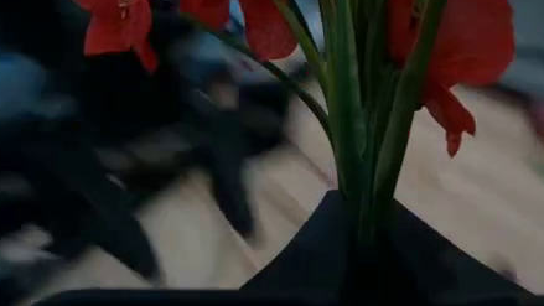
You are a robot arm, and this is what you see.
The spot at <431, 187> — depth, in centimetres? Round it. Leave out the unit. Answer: 47
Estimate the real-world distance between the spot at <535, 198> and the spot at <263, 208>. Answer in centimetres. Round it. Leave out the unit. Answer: 34
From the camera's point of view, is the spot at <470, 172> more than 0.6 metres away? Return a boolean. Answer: false
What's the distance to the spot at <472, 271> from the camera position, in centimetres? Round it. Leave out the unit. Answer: 6
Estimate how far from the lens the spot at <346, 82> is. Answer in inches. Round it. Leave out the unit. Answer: 4
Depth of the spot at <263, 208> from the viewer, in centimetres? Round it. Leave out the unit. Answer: 57
